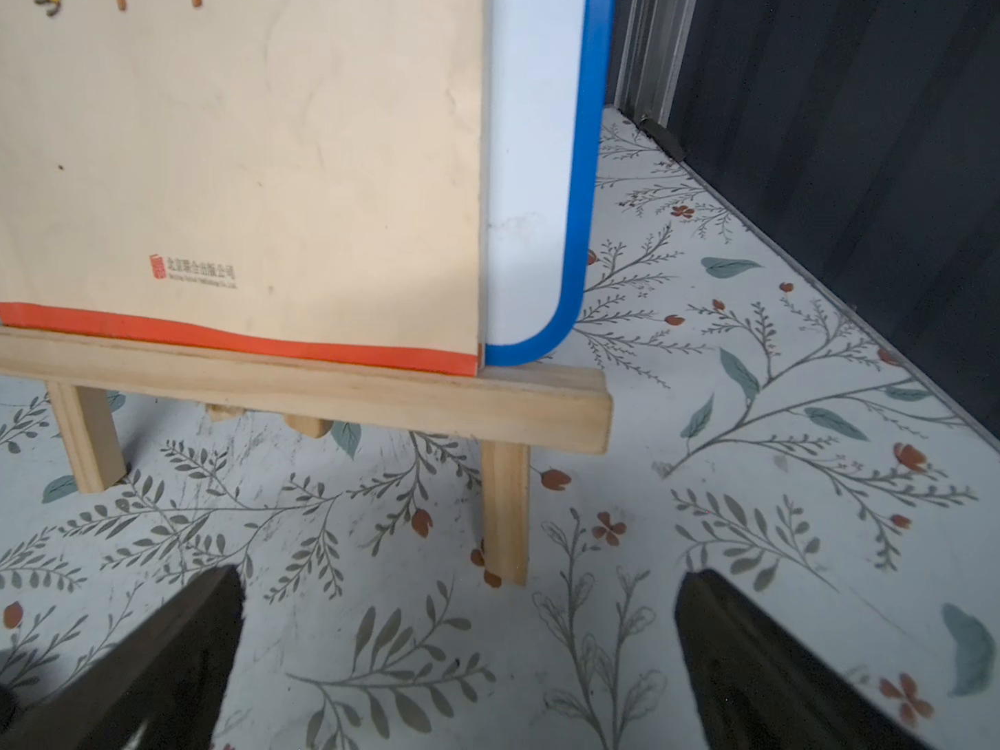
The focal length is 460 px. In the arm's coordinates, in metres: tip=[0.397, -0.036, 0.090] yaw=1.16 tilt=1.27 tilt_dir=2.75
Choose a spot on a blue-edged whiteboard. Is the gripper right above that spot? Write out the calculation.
Blue-edged whiteboard: at (530, 140)
Where the gripper would land: (481, 691)
Gap right in the image ≈ 0.018 m
Gap up in the image ≈ 0.078 m
Image right, in the arm's axes = (cos(yaw), sin(yaw)) = (cos(1.16), sin(1.16)) = (0.399, 0.917)
Image up, in the arm's axes = (-sin(yaw), cos(yaw)) = (-0.917, 0.399)
Move = gap right × image right + gap up × image up = 0.018 × (0.399, 0.917) + 0.078 × (-0.917, 0.399) = (-0.064, 0.048) m
Target = tip + move = (0.397, -0.036) + (-0.064, 0.048) = (0.333, 0.012) m
Distance to move = √((-0.064)² + 0.048²) = 0.080 m
Lined up (within 0.02 m)? 0.080 ≥ 0.02, so no
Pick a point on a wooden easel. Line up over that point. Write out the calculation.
Wooden easel: at (253, 375)
Where the gripper would land: (481, 691)
Gap right in the image ≈ -0.062 m
Gap up in the image ≈ 0.056 m
Image right, in the arm's axes = (cos(yaw), sin(yaw)) = (cos(1.16), sin(1.16)) = (0.399, 0.917)
Image up, in the arm's axes = (-sin(yaw), cos(yaw)) = (-0.917, 0.399)
Move = gap right × image right + gap up × image up = -0.062 × (0.399, 0.917) + 0.056 × (-0.917, 0.399) = (-0.076, -0.035) m
Target = tip + move = (0.397, -0.036) + (-0.076, -0.035) = (0.321, -0.071) m
Distance to move = √((-0.076)² + (-0.035)²) = 0.084 m
Lined up before moving (within 0.02 m)? 0.084 ≥ 0.02, so no
